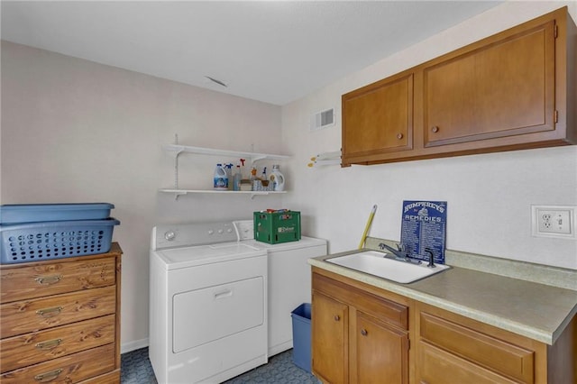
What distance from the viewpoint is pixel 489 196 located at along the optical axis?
158 cm

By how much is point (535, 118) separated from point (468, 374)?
112cm

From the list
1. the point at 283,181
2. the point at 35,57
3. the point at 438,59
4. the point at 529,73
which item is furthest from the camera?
the point at 283,181

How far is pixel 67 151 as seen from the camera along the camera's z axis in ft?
6.92

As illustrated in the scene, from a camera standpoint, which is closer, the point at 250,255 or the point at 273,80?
the point at 250,255

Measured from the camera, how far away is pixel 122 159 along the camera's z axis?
2324 millimetres

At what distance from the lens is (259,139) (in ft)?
10.3

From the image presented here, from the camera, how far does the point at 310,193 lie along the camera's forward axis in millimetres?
2865

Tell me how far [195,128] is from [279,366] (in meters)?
2.26

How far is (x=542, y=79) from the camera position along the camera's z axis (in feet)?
3.85

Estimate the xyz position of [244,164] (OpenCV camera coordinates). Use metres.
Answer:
(-0.48, -0.30, 2.98)

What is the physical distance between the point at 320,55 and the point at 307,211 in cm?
149

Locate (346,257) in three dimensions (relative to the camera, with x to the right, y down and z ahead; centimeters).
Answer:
(42, 47, 196)

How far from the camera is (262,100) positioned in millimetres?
3094

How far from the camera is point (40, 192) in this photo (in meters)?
2.01

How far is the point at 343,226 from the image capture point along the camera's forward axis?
2488mm

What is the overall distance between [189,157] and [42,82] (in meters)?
1.17

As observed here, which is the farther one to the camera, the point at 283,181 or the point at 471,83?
the point at 283,181

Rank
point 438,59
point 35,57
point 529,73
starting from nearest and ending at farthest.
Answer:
point 529,73
point 438,59
point 35,57

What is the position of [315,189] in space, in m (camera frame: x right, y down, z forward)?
(0.27, -0.02, 2.81)

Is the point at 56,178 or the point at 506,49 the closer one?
the point at 506,49

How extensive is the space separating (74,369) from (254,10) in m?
2.47

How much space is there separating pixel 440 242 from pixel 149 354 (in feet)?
7.96
